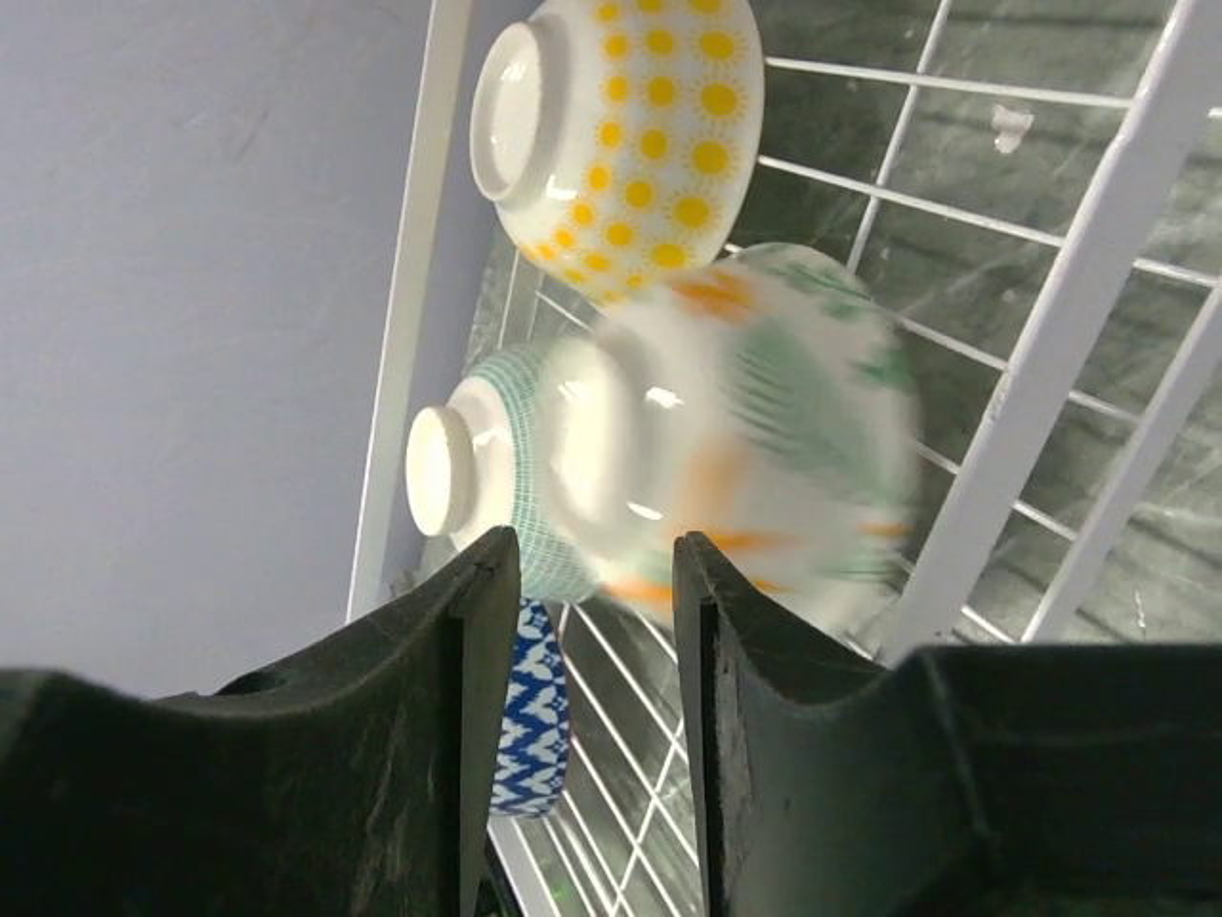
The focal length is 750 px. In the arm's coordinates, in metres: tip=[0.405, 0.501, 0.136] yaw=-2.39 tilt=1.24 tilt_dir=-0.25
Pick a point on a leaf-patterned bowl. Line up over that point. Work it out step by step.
Leaf-patterned bowl: pixel (739, 402)
Going straight down, the gripper lands at: (762, 531)
Offset right in the image ≈ 0.001 m
Offset up in the image ≈ 0.029 m
Image right, in the arm's axes = (cos(yaw), sin(yaw)) = (cos(-2.39), sin(-2.39)) = (-0.731, -0.683)
Image up, in the arm's axes = (-sin(yaw), cos(yaw)) = (0.683, -0.731)
Move = offset right × image right + offset up × image up = 0.001 × (-0.731, -0.683) + 0.029 × (0.683, -0.731) = (0.019, -0.022) m
Target = tip + move = (0.405, 0.501) + (0.019, -0.022) = (0.424, 0.479) m
Length of the move = √(0.019² + (-0.022)²) = 0.029 m
Lined up before the move (within 0.02 m)? 0.029 ≥ 0.02, so no
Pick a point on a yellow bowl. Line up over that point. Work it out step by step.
Yellow bowl: pixel (617, 113)
Going straight down, the gripper lands at: (762, 531)
Offset right in the image ≈ -0.049 m
Offset up in the image ≈ 0.116 m
Image right, in the arm's axes = (cos(yaw), sin(yaw)) = (cos(-2.39), sin(-2.39)) = (-0.731, -0.683)
Image up, in the arm's axes = (-sin(yaw), cos(yaw)) = (0.683, -0.731)
Move = offset right × image right + offset up × image up = -0.049 × (-0.731, -0.683) + 0.116 × (0.683, -0.731) = (0.115, -0.051) m
Target = tip + move = (0.405, 0.501) + (0.115, -0.051) = (0.520, 0.450) m
Length of the move = √(0.115² + (-0.051)²) = 0.126 m
Lined up before the move (within 0.02 m)? 0.126 ≥ 0.02, so no
